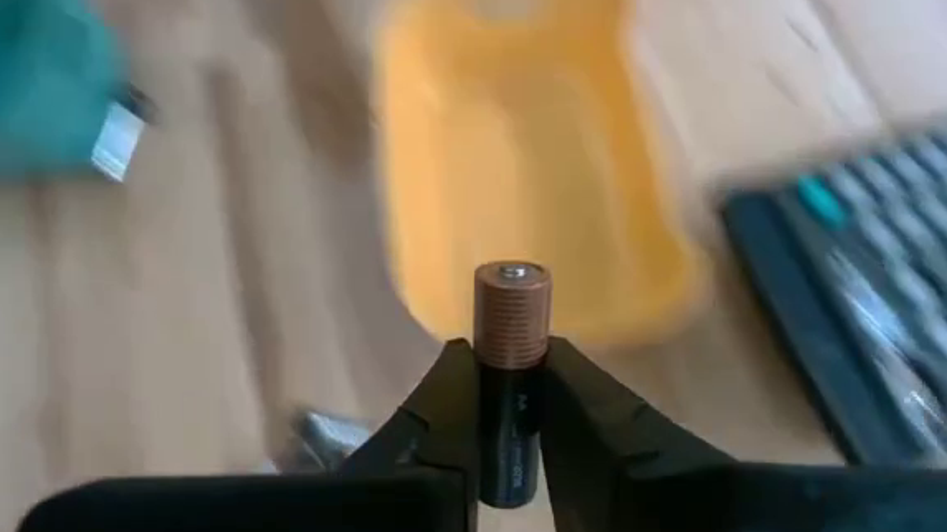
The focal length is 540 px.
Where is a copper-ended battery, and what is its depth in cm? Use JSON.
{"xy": [511, 285], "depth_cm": 8.9}
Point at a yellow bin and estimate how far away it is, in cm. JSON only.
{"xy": [519, 171], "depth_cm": 25.5}
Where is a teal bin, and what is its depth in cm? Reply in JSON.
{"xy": [27, 106], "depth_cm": 23.3}
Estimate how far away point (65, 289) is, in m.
0.265
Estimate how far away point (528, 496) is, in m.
0.097
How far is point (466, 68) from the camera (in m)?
0.250
